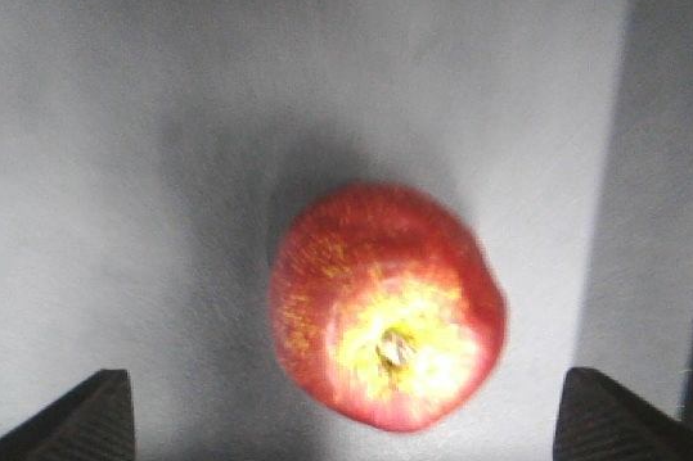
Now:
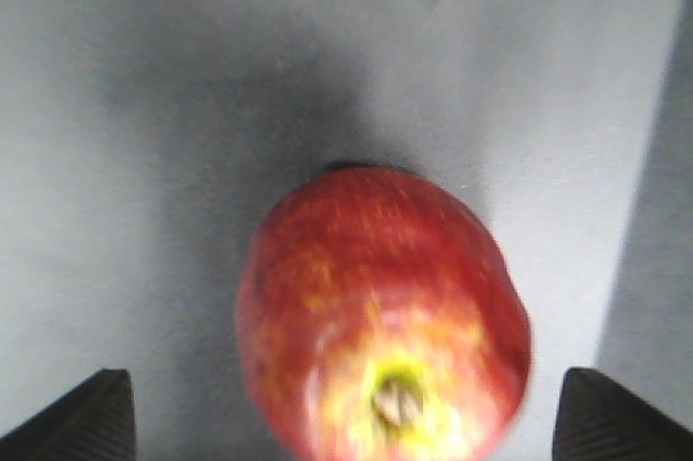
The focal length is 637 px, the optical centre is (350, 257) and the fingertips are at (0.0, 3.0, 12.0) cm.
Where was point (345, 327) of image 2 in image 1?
[355, 290]
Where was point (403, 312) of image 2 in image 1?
[399, 277]
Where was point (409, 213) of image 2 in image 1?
[403, 209]
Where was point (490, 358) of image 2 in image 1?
[468, 313]
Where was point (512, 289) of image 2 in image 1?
[488, 270]
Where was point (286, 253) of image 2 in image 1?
[308, 241]
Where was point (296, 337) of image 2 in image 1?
[317, 298]
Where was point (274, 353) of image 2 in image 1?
[300, 314]
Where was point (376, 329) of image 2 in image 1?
[379, 291]
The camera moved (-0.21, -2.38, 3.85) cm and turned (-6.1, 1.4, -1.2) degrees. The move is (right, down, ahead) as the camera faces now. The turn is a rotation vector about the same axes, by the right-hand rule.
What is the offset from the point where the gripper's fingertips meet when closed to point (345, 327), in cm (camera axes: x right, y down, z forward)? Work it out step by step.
Same point in image 1: (355, 290)
Lens distortion: small
Without the rotation = (355, 290) rotated by (6.1, -1.4, 1.2) degrees = (339, 222)
Disparity in y = 222 - 327 = -105 px
Pixels from centre = 222 - 257 = -35 px
Depth = (focal length · move down - pixels from centre · move ahead) / disparity = (637 · (-2.38) - (-35) · 3.85) / (-105) = (-1516.06 - (-134.75)) / (-105) = -1381.31 / (-105) = 13.2 cm
Right of the camera = (x - centre x) · depth / focal length = (345 - 350) · 13.2 / 637 = -0.1 cm
Down from the camera = (y - centre y) · depth / focal length = (327 - 257) · 13.2 / 637 = 1.5 cm
From the fingertips = (right, down, depth) - fingertips = (-0.1, 1.5, 13.2) - (0.0, 3.0, 12.0) = (-0.1, -1.5, 1.2) cm
Between the fingers? no
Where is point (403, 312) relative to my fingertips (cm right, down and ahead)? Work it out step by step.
Same point in image 1: (399, 277)
Lens distortion: small
Without the rotation = (399, 277) rotated by (6.1, -1.4, 1.2) degrees = (384, 210)
Disparity in y = 210 - 312 = -102 px
Pixels from centre = 210 - 257 = -47 px
Depth = (focal length · move down - pixels from centre · move ahead) / disparity = (637 · (-2.38) - (-47) · 3.85) / (-102) = (-1516.06 - (-180.95)) / (-102) = -1335.11 / (-102) = 13.1 cm
Right of the camera = (x - centre x) · depth / focal length = (403 - 350) · 13.1 / 637 = 1.1 cm
Down from the camera = (y - centre y) · depth / focal length = (312 - 257) · 13.1 / 637 = 1.1 cm
From the fingertips = (right, down, depth) - fingertips = (1.1, 1.1, 13.1) - (0.0, 3.0, 12.0) = (1.1, -1.9, 1.1) cm
Between the fingers? no
